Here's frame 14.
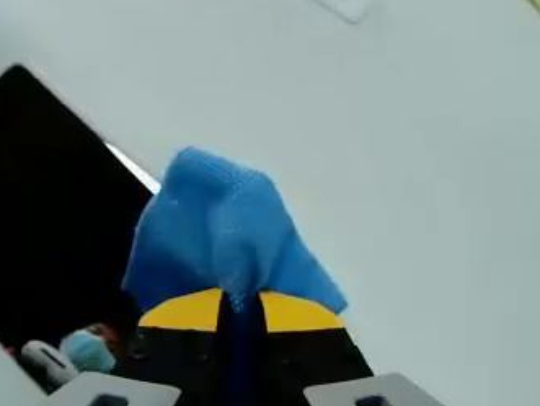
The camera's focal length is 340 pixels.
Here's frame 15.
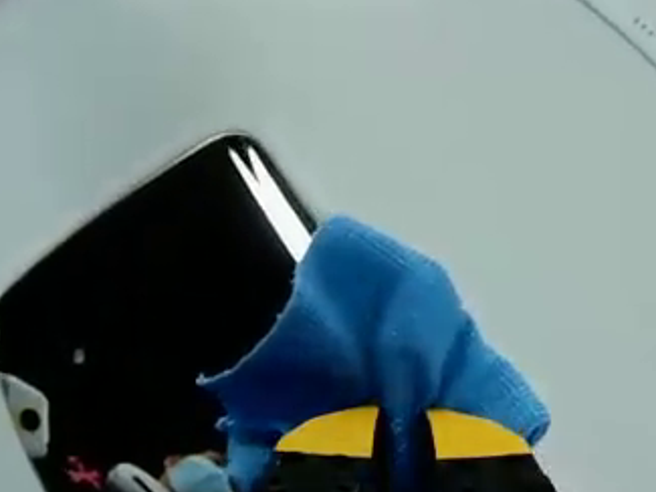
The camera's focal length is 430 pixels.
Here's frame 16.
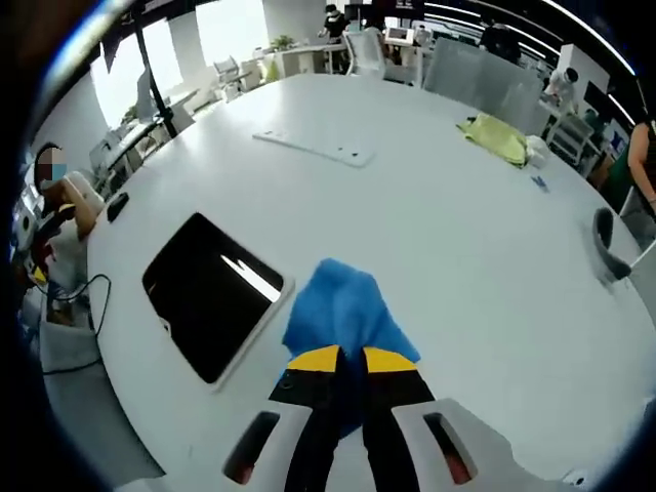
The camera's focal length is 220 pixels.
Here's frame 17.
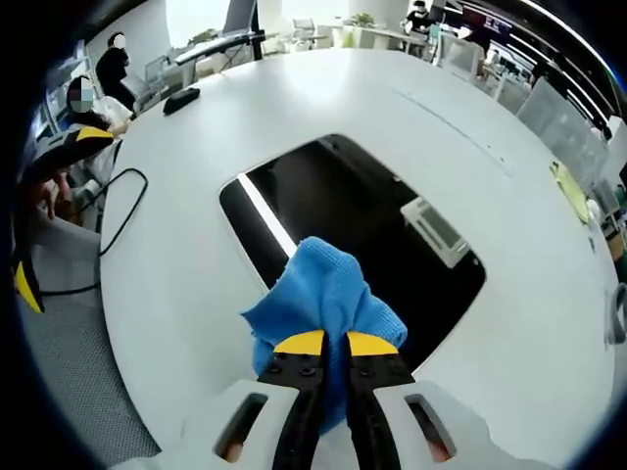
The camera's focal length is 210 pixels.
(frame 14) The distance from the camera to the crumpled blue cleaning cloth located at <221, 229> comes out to 118 mm.
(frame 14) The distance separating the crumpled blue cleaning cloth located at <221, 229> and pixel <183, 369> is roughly 56 mm.
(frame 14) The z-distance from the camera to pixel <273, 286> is 122 mm.
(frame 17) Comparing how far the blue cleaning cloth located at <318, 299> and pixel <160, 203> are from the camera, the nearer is the blue cleaning cloth located at <318, 299>.
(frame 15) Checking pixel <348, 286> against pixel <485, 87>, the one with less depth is pixel <348, 286>.
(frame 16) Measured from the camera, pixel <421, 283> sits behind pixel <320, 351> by 128 mm.
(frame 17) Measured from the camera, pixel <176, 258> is 152 mm away.
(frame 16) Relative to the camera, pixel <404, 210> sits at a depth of 286 mm.
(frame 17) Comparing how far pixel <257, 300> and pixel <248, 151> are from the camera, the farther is pixel <248, 151>.
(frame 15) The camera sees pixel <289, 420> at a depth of 117 mm.
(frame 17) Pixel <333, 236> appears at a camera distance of 160 mm.
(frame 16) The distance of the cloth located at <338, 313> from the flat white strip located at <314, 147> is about 360 mm.
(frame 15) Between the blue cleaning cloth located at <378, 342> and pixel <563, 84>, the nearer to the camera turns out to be the blue cleaning cloth located at <378, 342>.
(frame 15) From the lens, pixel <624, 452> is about 117 mm away.
